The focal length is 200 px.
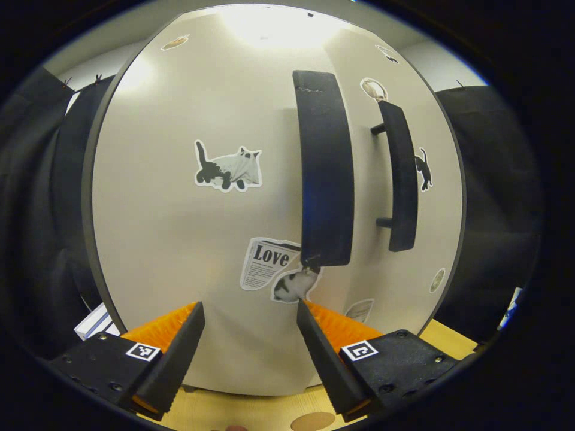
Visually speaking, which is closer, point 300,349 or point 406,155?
point 406,155

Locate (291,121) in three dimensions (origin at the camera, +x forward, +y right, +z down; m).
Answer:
(0.140, 0.006, -0.086)

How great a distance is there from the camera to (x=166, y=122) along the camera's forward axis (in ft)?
0.390

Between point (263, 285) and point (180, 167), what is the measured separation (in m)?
0.126

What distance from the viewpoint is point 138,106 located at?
4.34 inches

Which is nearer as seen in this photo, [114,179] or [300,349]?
[114,179]

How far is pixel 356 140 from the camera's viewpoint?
15.2 centimetres

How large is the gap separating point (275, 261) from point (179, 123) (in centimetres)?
15.2

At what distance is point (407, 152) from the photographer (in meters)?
0.120

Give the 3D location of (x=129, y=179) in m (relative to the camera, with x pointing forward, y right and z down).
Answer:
(0.117, -0.130, -0.036)

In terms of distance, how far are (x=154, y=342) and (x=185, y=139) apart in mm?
161

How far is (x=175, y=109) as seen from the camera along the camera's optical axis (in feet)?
0.392

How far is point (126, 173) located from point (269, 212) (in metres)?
0.130

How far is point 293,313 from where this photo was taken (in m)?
0.155

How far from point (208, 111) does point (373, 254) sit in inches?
7.95

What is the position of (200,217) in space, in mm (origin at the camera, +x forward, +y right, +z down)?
(132, -65, 2)

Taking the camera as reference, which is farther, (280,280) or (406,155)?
(280,280)

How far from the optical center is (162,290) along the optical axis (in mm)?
129

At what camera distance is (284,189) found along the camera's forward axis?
14.3cm

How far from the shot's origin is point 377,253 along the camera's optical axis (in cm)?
16.6

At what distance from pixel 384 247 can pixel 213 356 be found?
0.223m
